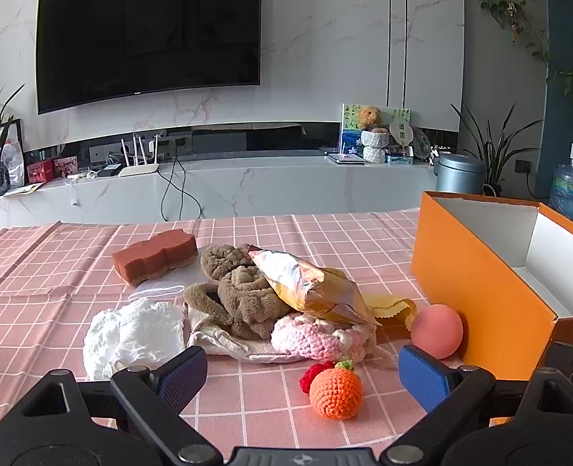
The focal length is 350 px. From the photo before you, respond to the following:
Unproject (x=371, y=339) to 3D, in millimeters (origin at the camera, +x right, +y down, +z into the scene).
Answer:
(77, 96, 306)

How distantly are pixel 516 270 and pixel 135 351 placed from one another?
53.5 cm

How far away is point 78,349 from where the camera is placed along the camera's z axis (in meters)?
0.313

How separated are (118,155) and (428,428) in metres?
1.937

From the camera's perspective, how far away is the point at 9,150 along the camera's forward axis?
1553 mm

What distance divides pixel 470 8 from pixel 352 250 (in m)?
2.053

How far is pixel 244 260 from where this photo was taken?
380mm

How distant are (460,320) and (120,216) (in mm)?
1619

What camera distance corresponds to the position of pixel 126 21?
1.386 meters

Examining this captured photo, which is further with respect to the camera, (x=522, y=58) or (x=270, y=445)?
(x=522, y=58)

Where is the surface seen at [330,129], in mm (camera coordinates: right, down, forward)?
(228, -555, 1829)

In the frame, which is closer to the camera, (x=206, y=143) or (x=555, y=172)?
(x=206, y=143)

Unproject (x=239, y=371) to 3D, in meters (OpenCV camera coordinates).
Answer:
(-0.043, 0.123, 0.300)

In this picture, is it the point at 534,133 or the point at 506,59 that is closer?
the point at 506,59

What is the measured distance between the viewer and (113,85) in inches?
59.03

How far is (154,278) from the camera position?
0.437 m

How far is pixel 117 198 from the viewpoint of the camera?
5.098ft

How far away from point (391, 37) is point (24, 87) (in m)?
2.061

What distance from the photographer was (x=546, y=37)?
1.682 meters

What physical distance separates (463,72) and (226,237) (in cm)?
190.6

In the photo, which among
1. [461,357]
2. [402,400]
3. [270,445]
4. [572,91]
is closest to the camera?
[270,445]

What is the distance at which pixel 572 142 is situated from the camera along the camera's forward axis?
195.8cm

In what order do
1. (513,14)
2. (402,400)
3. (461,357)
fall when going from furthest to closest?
(513,14) > (461,357) > (402,400)
